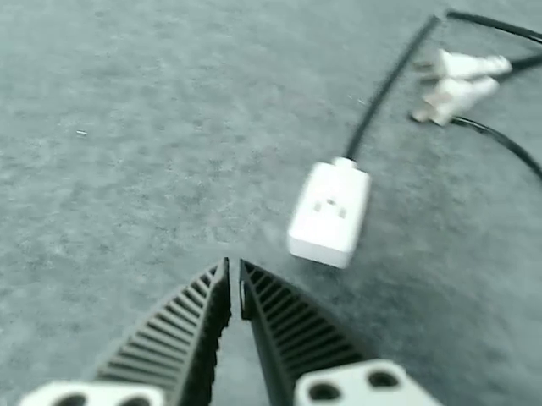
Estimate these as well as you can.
<question>Find the distance between the white socket at (330, 212) and the camera. (Unit: mm) Digits only.</question>
<answer>176</answer>
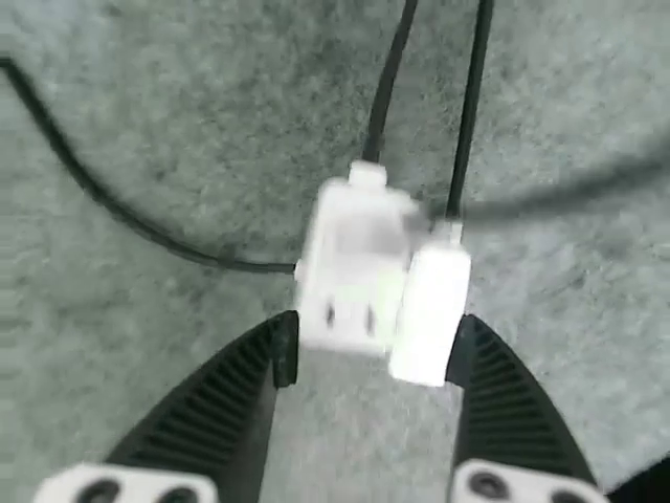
<question>Find the distance between pixel (617, 344) and the camera. (Unit: mm) Digits only.</question>
<answer>198</answer>
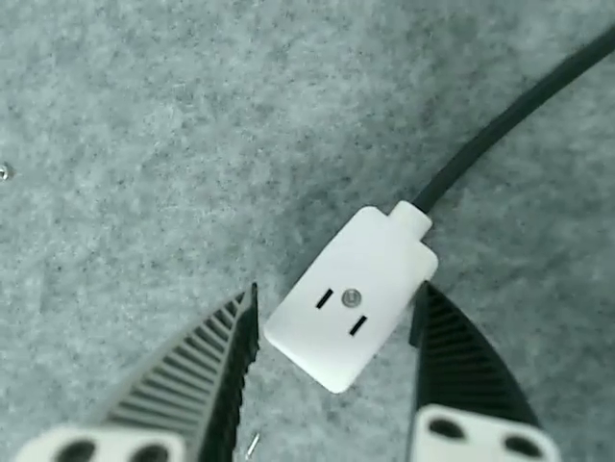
<question>Find the distance between the black lead at (509, 120) and the camera. (Unit: mm) Digits only.</question>
<answer>130</answer>
